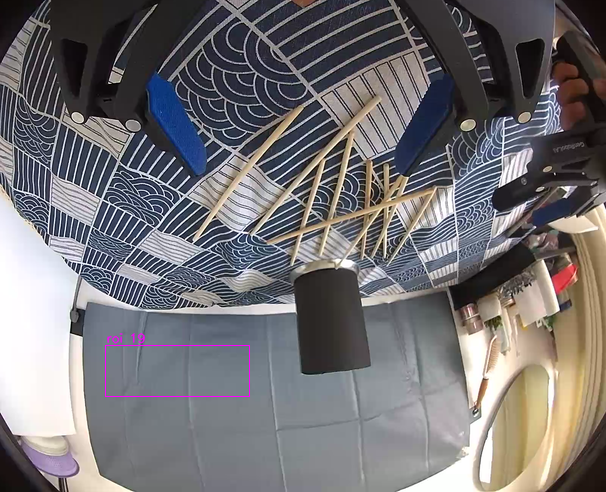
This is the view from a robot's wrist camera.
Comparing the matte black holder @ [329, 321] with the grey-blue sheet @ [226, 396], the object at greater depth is the grey-blue sheet.
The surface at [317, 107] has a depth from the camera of 13.7 cm.
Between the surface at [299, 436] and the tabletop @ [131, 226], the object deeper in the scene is the surface at [299, 436].
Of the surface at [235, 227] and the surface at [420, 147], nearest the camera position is the surface at [420, 147].
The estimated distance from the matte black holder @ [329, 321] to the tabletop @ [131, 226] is 28.8 cm.
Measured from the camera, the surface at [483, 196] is 23.1 cm away.
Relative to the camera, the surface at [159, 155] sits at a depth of 15.1 cm.
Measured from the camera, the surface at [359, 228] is 27.6 cm away.
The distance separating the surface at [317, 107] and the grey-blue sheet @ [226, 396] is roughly 59.3 cm.
